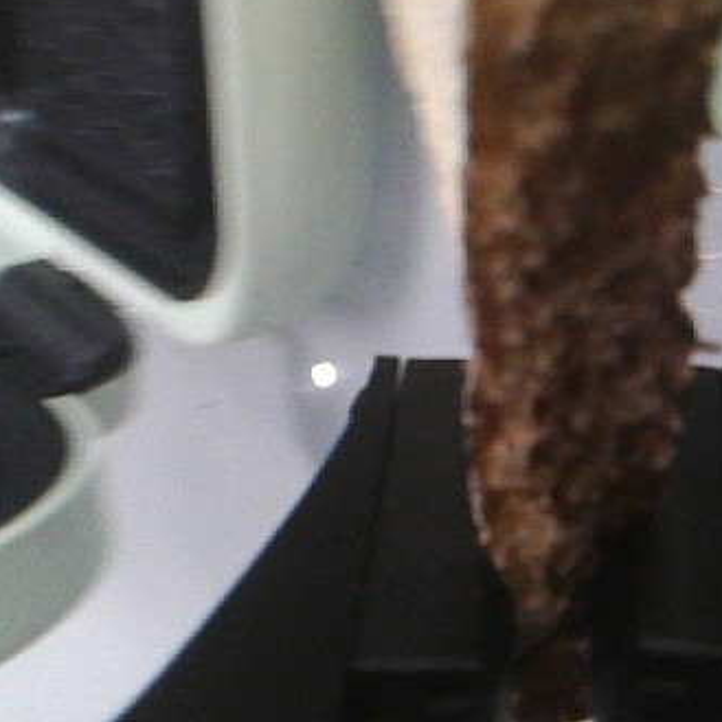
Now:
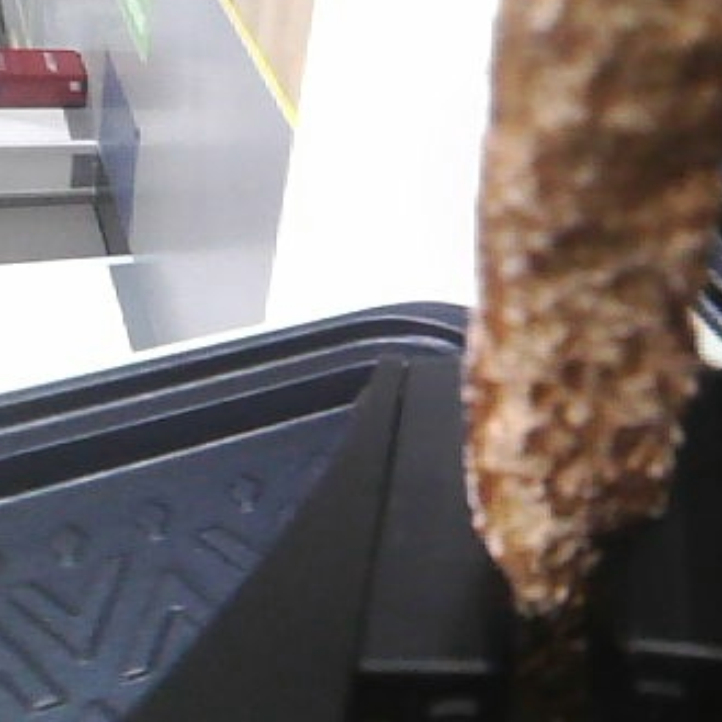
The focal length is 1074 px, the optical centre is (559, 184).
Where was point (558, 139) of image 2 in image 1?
moved
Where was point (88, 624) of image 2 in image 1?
out of view
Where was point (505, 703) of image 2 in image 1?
on the gripper
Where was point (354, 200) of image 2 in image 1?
out of view
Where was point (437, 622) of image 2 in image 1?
on the gripper
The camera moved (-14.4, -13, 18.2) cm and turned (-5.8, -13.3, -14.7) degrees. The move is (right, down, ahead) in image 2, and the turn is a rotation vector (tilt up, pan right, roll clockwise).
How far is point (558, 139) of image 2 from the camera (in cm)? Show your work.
Match in image 1: it moved, so can't triangulate
Depth by eye ≈ 6.4 cm
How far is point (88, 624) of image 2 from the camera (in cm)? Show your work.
Match in image 1: out of view, so can't triangulate
Depth by eye ≈ 15.4 cm
